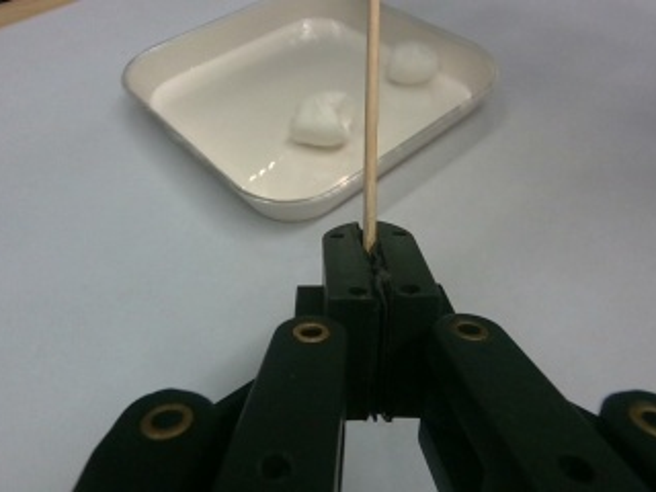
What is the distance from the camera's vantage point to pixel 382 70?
253 millimetres

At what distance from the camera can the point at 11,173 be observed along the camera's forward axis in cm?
21.3

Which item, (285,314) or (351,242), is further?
(285,314)

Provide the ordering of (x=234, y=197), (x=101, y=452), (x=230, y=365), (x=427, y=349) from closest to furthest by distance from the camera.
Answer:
(x=101, y=452), (x=427, y=349), (x=230, y=365), (x=234, y=197)

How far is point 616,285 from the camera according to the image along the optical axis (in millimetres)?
165

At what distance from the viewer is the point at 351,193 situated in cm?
18.7

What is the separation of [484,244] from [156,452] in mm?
153

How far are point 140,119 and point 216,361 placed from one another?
0.489 feet

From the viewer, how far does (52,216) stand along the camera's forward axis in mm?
195

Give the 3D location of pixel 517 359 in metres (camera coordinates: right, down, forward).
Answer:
(0.028, 0.017, 0.067)

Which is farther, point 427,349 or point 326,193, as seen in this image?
point 326,193

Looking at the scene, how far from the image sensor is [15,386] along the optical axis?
148mm

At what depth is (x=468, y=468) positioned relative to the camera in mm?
64

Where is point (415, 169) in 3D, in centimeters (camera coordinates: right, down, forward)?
(4.0, -3.5, 20.5)

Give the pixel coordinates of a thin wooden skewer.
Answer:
(370, 113)

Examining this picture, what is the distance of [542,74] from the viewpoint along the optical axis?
9.74 inches
